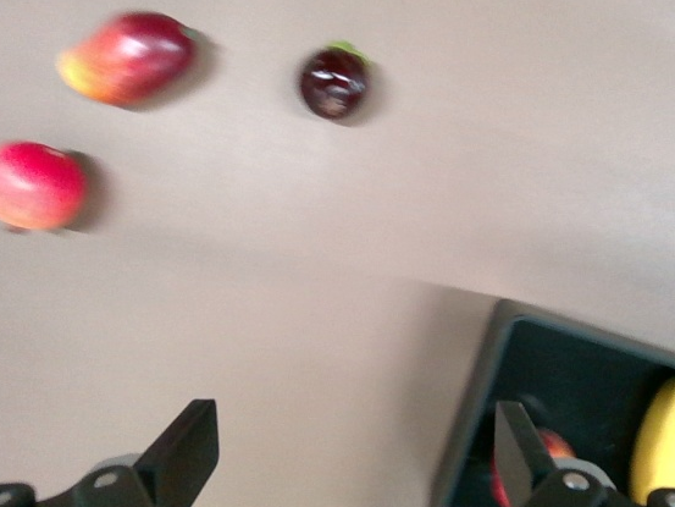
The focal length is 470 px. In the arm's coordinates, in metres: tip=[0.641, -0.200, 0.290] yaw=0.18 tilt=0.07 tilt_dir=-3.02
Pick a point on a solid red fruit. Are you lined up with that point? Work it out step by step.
Solid red fruit: at (38, 183)
Going straight down, the gripper lands at: (397, 286)
Error right in the picture ≈ -0.310 m
Error up in the picture ≈ 0.102 m
Picture right, in the arm's axes = (cos(yaw), sin(yaw)) = (cos(0.18), sin(0.18)) = (0.984, 0.179)
Picture up, in the arm's axes = (-sin(yaw), cos(yaw)) = (-0.179, 0.984)
Move = error right * picture right + error up * picture up = -0.310 * (0.984, 0.179) + 0.102 * (-0.179, 0.984) = (-0.323, 0.045) m
New position = tip + move = (0.641, -0.200) + (-0.323, 0.045) = (0.318, -0.155) m
Distance to move = sqrt((-0.323)^2 + 0.045^2) = 0.326 m
Lined up (within 0.02 m)? 0.326 >= 0.02, so no
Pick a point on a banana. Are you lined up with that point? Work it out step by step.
Banana: at (670, 428)
Going straight down, the gripper lands at: (397, 286)
Error right in the picture ≈ 0.239 m
Error up in the picture ≈ -0.123 m
Picture right, in the arm's axes = (cos(yaw), sin(yaw)) = (cos(0.18), sin(0.18)) = (0.984, 0.179)
Picture up, in the arm's axes = (-sin(yaw), cos(yaw)) = (-0.179, 0.984)
Move = error right * picture right + error up * picture up = 0.239 * (0.984, 0.179) + (-0.123) * (-0.179, 0.984) = (0.257, -0.078) m
New position = tip + move = (0.641, -0.200) + (0.257, -0.078) = (0.898, -0.278) m
Distance to move = sqrt(0.257^2 + (-0.078)^2) = 0.269 m
Lined up (within 0.02 m)? 0.269 >= 0.02, so no
